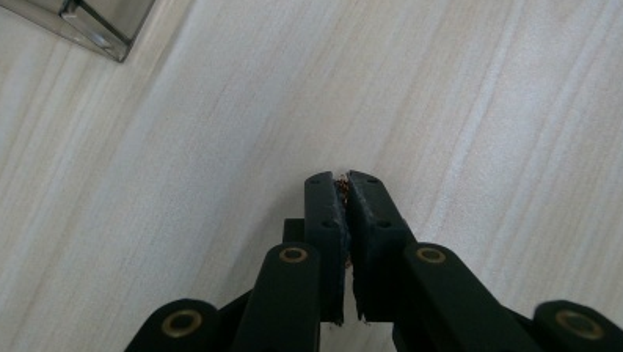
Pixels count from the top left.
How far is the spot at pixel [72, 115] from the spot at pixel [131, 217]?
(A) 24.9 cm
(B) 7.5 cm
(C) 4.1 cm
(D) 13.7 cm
C
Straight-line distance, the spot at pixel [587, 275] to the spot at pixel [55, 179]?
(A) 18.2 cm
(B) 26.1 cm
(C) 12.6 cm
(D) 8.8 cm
A
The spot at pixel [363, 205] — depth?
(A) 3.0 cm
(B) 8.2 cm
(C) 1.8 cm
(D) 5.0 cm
B
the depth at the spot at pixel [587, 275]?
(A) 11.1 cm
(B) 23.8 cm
A
